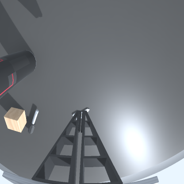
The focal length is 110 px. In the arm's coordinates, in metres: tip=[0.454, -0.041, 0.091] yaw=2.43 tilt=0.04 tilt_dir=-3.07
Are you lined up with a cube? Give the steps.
Cube: at (15, 119)
Going straight down, the gripper lands at: (83, 83)
Offset right in the picture ≈ -0.165 m
Offset up in the picture ≈ -0.067 m
Picture right, in the arm's axes = (cos(yaw), sin(yaw)) = (cos(2.43), sin(2.43)) = (-0.757, 0.653)
Picture up, in the arm's axes = (-sin(yaw), cos(yaw)) = (-0.653, -0.757)
Move = offset right * picture right + offset up * picture up = -0.165 * (-0.757, 0.653) + (-0.067) * (-0.653, -0.757) = (0.169, -0.057) m
Goal = tip + move = (0.454, -0.041) + (0.169, -0.057) = (0.623, -0.098) m
Distance to move = sqrt(0.169^2 + (-0.057)^2) = 0.178 m
Lined up (within 0.02 m)? 0.178 >= 0.02, so no
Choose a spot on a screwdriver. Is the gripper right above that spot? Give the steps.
Screwdriver: at (32, 123)
Going straight down, the gripper lands at: (83, 83)
Offset right in the picture ≈ -0.140 m
Offset up in the picture ≈ -0.103 m
Picture right, in the arm's axes = (cos(yaw), sin(yaw)) = (cos(2.43), sin(2.43)) = (-0.757, 0.653)
Picture up, in the arm's axes = (-sin(yaw), cos(yaw)) = (-0.653, -0.757)
Move = offset right * picture right + offset up * picture up = -0.140 * (-0.757, 0.653) + (-0.103) * (-0.653, -0.757) = (0.173, -0.013) m
Goal = tip + move = (0.454, -0.041) + (0.173, -0.013) = (0.627, -0.054) m
Distance to move = sqrt(0.173^2 + (-0.013)^2) = 0.173 m
Lined up (within 0.02 m)? 0.173 >= 0.02, so no
